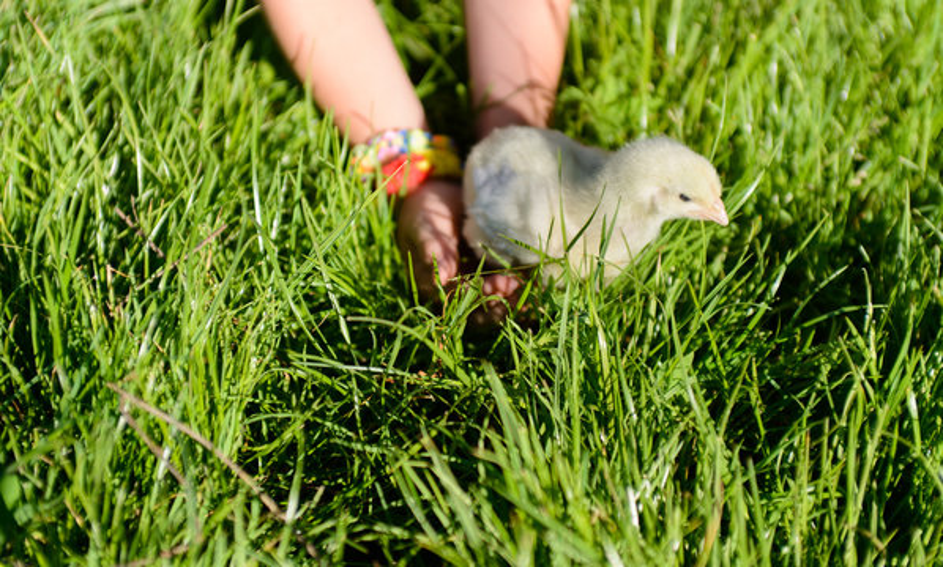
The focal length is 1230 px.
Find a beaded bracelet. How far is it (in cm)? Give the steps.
Pixel: (406, 159)
Endpoints: (350, 161), (458, 158)
Size in pixels = √((458 - 350)² + (161 - 158)²) = 108 px
True size ≈ 5.4 cm
Distance from the camera = focal length · true size / size in pixels = 1230 · 5.4 / 108 = 61.5 cm
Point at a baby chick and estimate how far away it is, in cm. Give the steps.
Pixel: (581, 196)
Endpoints: (464, 199), (719, 192)
Size in pixels = √((719 - 464)² + (199 - 192)²) = 255 px
True size ≈ 11.1 cm
Distance from the camera = focal length · true size / size in pixels = 1230 · 11.1 / 255 = 53.5 cm
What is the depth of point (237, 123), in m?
0.59
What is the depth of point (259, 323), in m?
0.50
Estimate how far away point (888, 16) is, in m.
0.69
